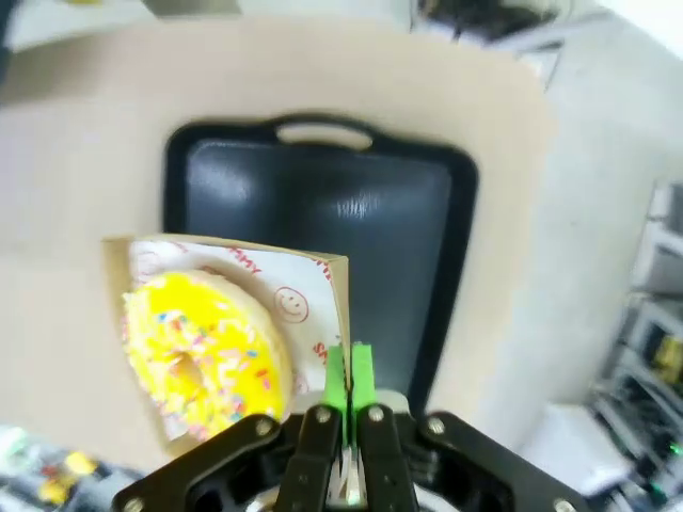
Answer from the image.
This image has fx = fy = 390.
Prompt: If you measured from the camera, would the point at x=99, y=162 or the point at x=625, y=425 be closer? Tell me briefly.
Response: I'd say the point at x=99, y=162.

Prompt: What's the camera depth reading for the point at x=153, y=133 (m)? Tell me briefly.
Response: Close to 0.323 m.

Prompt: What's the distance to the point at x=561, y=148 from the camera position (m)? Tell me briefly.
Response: About 1.205 m from the camera.

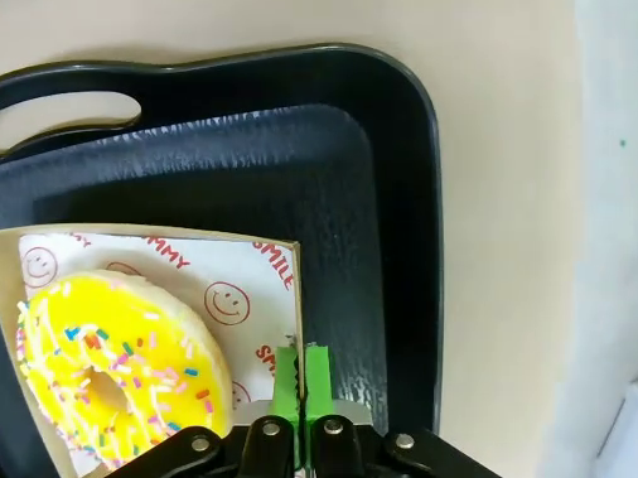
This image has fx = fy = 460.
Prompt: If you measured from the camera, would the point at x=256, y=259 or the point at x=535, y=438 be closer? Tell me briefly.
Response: I'd say the point at x=256, y=259.

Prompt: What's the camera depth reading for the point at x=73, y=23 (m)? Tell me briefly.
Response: Close to 0.152 m.

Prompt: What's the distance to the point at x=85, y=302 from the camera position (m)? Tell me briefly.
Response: About 0.145 m from the camera.

